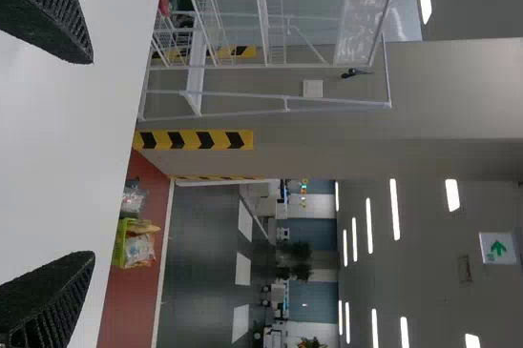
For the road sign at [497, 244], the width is 9 in.
